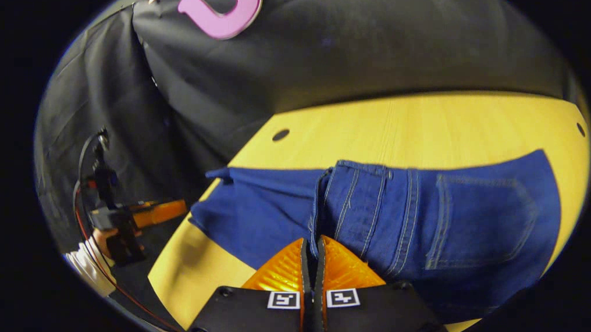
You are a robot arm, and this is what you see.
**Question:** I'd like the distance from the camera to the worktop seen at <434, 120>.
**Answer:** 25.3 cm

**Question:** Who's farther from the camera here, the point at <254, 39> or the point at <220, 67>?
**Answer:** the point at <220, 67>

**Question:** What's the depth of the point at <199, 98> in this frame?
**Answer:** 65.2 cm

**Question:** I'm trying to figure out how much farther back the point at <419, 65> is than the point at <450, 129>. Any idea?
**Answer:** 6.8 cm

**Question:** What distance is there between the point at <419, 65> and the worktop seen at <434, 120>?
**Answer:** 17.0 cm

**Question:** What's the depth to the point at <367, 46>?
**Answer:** 30.9 cm

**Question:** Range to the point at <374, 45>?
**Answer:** 29.9 cm

